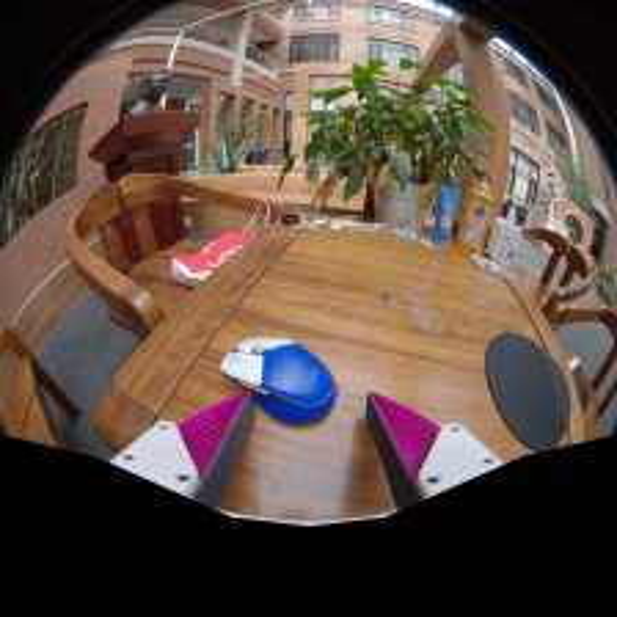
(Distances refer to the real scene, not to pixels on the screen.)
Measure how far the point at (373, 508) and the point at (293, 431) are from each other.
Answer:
It's about 9.5 centimetres.
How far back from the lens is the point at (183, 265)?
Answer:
The camera is 58.8 centimetres from the point at (183, 265).
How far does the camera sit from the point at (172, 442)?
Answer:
Depth: 8.1 centimetres.
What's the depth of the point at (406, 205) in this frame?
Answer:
87.3 centimetres from the camera.
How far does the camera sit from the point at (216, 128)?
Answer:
Maybe 410.8 centimetres.
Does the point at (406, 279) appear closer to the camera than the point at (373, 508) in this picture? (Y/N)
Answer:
N.
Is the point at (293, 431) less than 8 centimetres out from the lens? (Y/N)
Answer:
N.
